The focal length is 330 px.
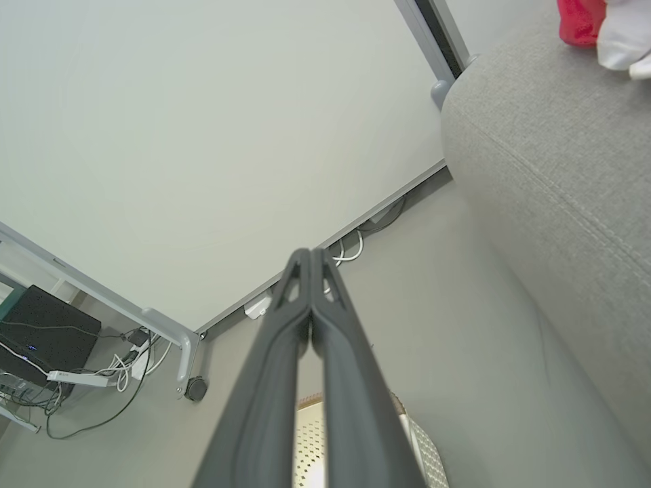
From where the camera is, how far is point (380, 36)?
608mm

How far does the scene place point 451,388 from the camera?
1.726 feet

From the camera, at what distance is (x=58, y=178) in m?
0.681

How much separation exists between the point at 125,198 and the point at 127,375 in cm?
90.1

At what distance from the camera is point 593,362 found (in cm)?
25.2

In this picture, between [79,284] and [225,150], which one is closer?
[225,150]

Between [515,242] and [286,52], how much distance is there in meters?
0.522

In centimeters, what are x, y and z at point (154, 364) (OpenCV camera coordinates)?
(-64.9, 45.7, 121.7)

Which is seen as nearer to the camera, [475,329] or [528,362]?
[528,362]

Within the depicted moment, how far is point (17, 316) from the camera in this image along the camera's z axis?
5.029 ft

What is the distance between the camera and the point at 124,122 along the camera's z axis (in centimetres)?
63.5

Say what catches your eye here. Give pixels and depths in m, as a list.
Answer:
- black box (28, 333): 1.528 m

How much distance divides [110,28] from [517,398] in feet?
2.878

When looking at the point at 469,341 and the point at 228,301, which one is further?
the point at 228,301

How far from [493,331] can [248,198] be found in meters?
0.564

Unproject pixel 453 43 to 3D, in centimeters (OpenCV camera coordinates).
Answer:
(24.6, -38.6, 63.3)

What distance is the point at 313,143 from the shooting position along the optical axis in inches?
27.96

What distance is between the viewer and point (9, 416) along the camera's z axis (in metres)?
1.549
